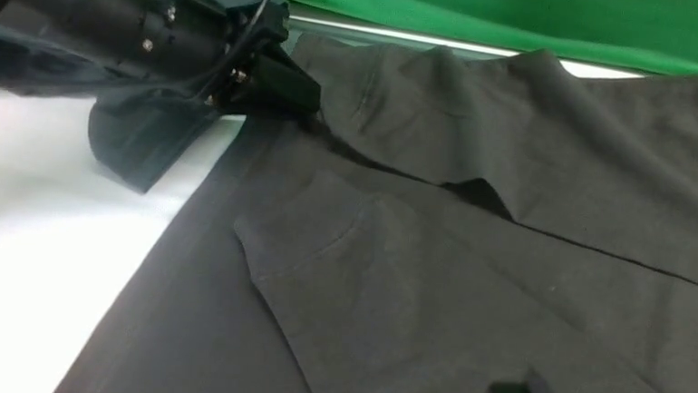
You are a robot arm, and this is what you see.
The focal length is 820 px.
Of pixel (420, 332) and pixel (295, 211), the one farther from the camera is pixel (295, 211).
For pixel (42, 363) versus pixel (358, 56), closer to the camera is pixel (42, 363).
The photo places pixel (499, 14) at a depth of 63 centimeters.
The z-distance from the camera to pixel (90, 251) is 58 centimeters.
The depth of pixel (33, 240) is 60 centimeters.
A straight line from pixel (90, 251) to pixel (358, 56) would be 25 centimeters long.
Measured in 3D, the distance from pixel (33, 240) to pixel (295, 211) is 19 centimeters.
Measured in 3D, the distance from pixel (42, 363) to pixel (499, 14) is 40 centimeters.
